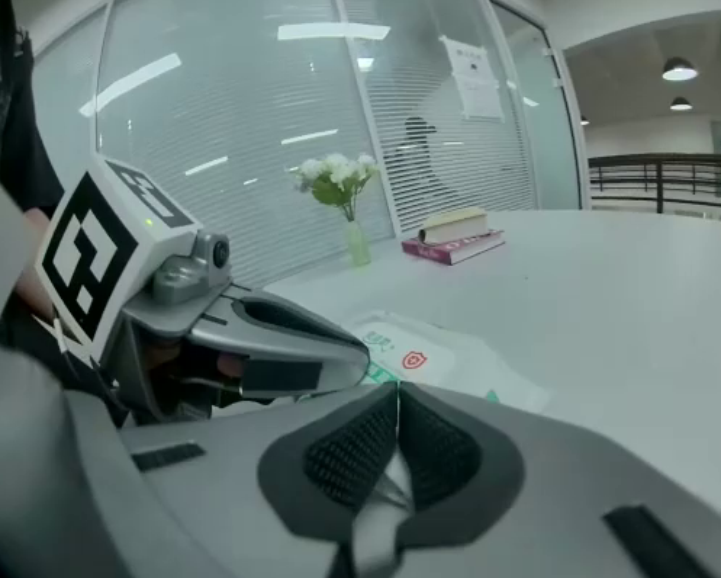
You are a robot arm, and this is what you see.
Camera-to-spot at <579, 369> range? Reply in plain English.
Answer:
From the viewpoint of this photo, the spot at <579, 369> is 0.112 m away.
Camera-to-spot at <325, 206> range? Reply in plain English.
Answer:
From the viewpoint of this photo, the spot at <325, 206> is 0.809 m away.
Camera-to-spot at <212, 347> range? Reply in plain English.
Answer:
From the viewpoint of this photo, the spot at <212, 347> is 0.094 m away.
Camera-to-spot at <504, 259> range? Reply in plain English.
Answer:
From the viewpoint of this photo, the spot at <504, 259> is 0.345 m away.
